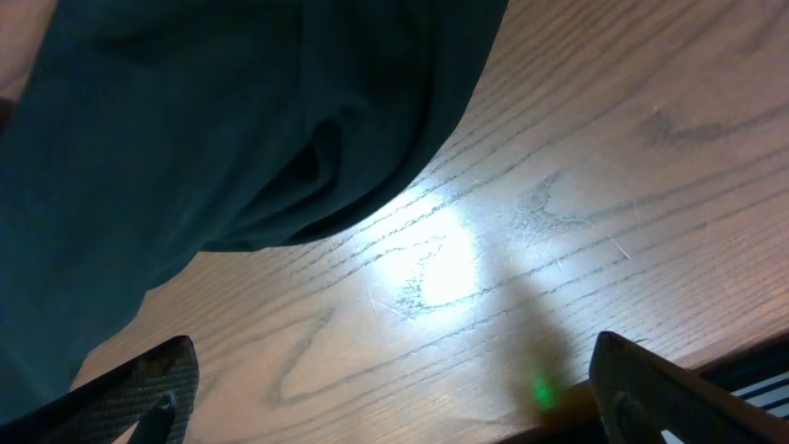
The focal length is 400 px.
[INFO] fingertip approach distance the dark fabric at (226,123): 12.7cm
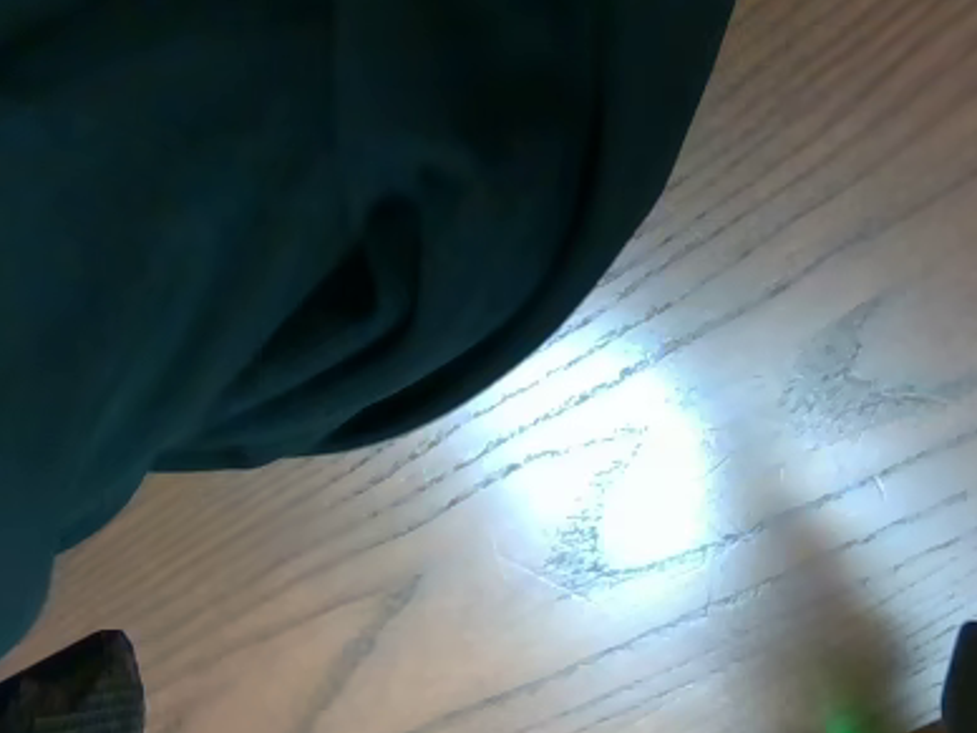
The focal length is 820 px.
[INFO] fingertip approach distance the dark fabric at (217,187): 13.4cm
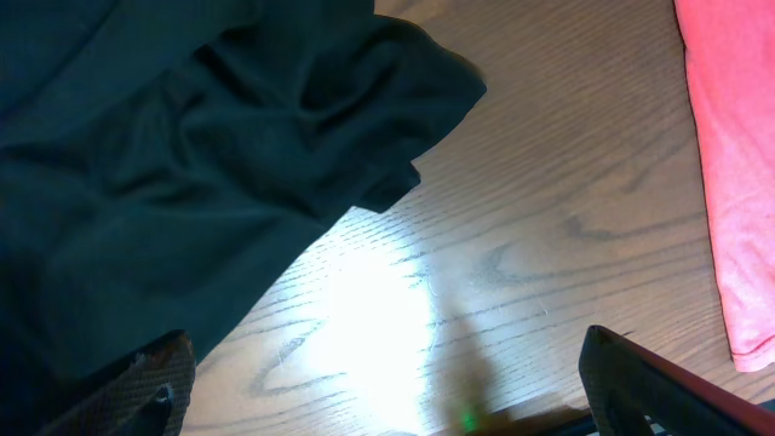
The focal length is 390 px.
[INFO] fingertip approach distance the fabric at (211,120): 20.4cm
